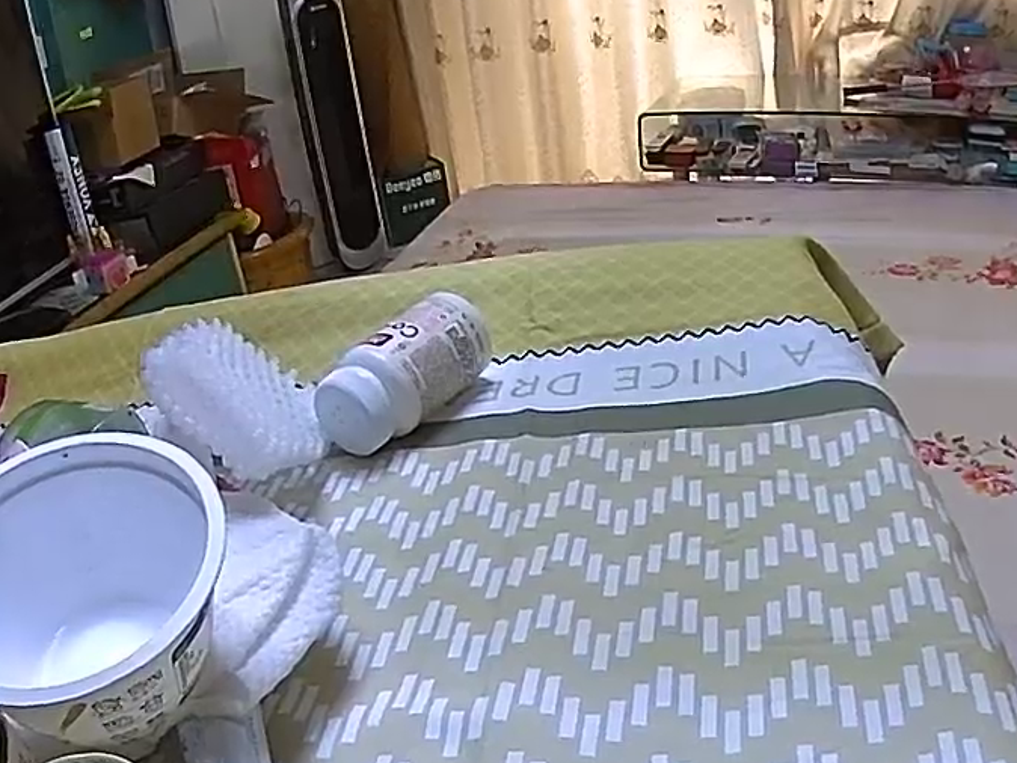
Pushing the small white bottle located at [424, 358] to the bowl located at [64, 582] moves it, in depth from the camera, closer
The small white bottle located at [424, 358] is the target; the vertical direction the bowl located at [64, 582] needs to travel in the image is up.
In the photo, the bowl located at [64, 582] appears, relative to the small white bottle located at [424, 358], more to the left.
